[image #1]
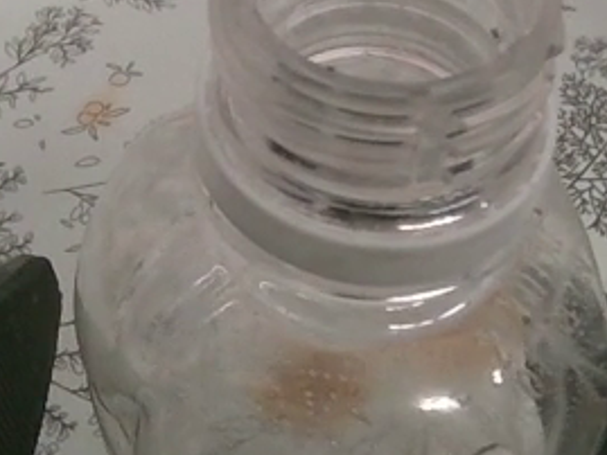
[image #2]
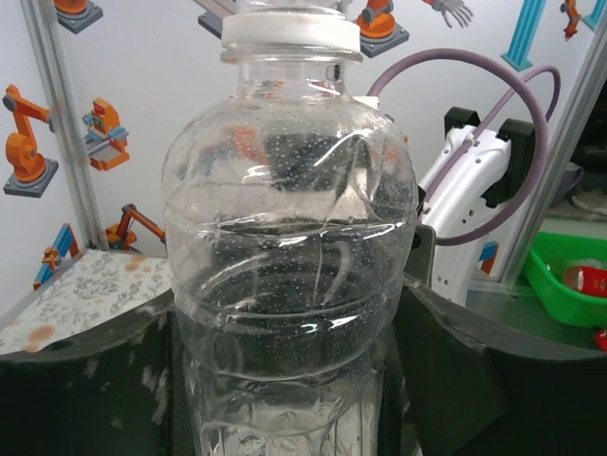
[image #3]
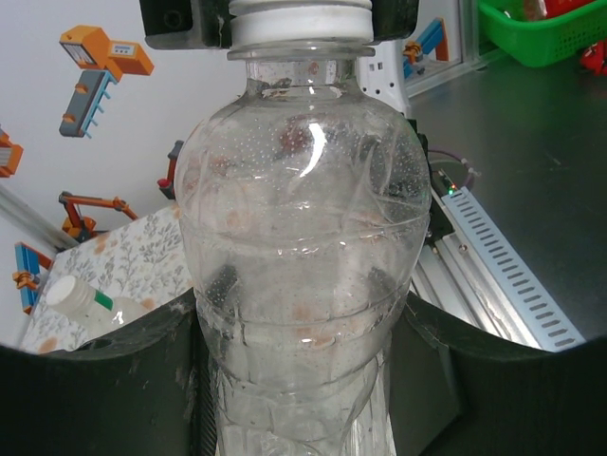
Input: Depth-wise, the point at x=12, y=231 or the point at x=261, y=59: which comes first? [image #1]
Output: point at x=261, y=59
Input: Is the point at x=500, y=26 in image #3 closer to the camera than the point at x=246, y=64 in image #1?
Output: No
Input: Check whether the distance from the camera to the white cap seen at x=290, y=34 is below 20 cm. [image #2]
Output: Yes
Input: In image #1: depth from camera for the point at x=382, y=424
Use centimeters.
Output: 8.1
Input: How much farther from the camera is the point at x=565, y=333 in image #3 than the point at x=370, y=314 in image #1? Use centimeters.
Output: 30.7
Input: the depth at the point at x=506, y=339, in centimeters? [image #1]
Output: 8.2
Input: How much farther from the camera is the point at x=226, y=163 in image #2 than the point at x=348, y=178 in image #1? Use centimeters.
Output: 2.2
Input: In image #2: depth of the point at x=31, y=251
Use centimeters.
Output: 77.2
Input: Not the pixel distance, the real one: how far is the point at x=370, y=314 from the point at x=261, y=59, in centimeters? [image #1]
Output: 2.4
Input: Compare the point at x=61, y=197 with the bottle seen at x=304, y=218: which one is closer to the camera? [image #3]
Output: bottle seen at x=304, y=218
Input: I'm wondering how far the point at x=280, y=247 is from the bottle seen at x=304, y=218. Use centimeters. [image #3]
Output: 0.7
